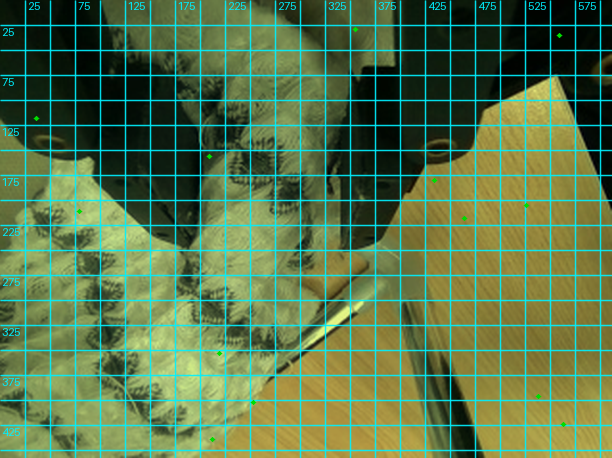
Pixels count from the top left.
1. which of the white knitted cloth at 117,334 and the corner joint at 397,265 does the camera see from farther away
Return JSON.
{"estimate": "corner joint"}
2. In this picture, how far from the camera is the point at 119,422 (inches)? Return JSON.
{"estimate_in": 4.1}
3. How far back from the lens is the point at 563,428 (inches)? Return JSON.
{"estimate_in": 7.6}
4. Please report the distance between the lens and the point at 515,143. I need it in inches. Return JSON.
{"estimate_in": 4.7}
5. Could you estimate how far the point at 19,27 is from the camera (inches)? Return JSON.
{"estimate_in": 1.8}
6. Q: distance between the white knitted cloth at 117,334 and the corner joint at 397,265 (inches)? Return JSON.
{"estimate_in": 3.2}
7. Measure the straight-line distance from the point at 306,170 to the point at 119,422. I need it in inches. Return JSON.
{"estimate_in": 3.1}
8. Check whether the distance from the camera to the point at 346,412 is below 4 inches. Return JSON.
{"estimate": false}
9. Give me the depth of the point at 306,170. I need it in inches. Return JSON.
{"estimate_in": 3.4}
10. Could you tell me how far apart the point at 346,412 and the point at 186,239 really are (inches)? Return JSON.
{"estimate_in": 5.3}
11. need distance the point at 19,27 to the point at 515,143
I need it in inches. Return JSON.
{"estimate_in": 4.6}
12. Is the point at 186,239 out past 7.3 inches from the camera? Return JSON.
{"estimate": false}
